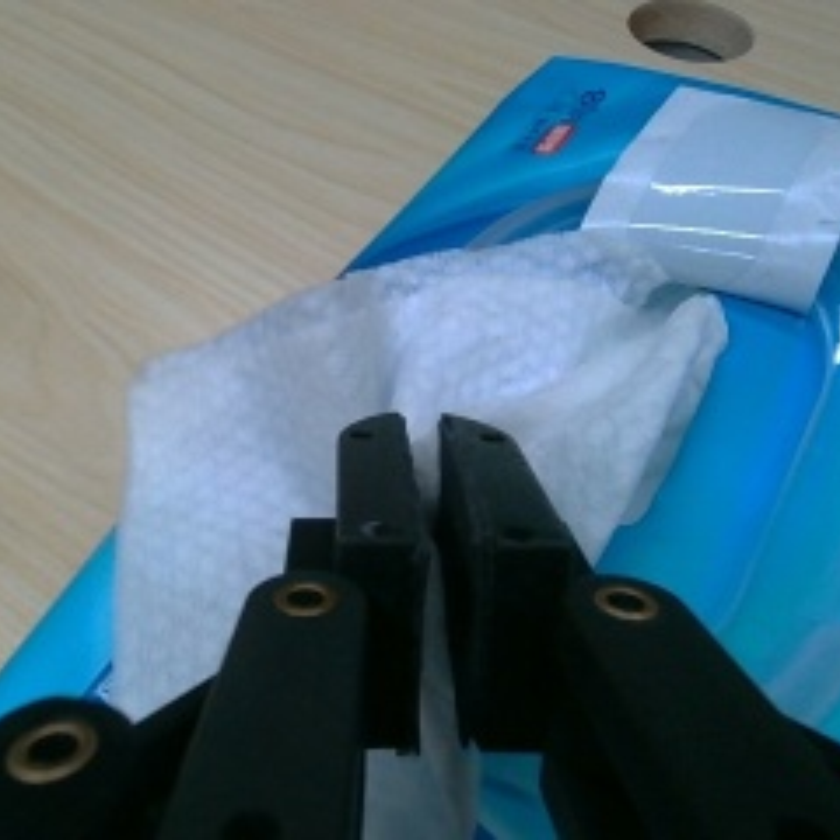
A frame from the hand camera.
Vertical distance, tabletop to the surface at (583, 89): 6.8 cm
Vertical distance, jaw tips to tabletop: 6.6 cm
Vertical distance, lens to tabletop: 16.2 cm
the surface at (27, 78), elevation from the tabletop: 0.0 cm
